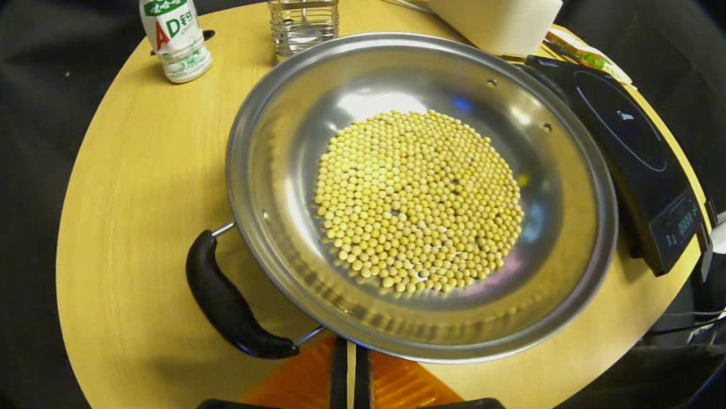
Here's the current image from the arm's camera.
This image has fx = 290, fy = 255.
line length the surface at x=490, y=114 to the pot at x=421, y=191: 11.6 centimetres
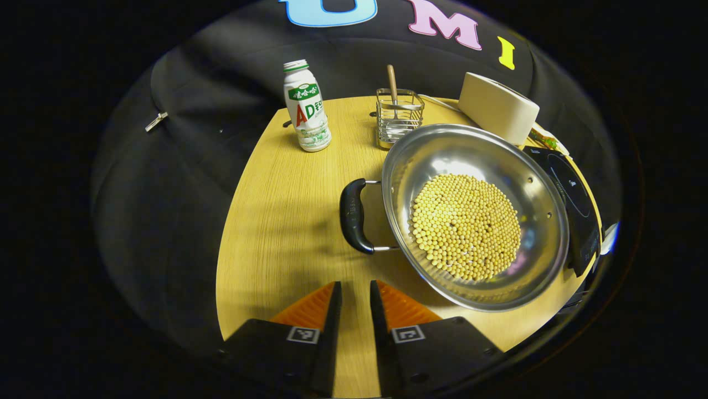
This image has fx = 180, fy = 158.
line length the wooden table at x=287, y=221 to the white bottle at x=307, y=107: 19.2 centimetres
